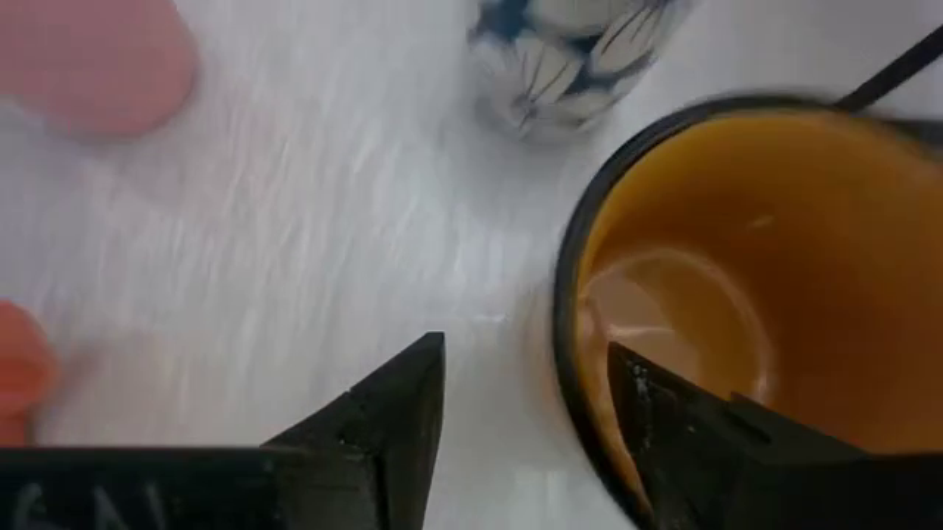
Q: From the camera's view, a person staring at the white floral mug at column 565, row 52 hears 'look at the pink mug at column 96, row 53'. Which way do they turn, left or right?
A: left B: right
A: A
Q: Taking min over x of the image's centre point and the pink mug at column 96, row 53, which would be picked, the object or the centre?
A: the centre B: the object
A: B
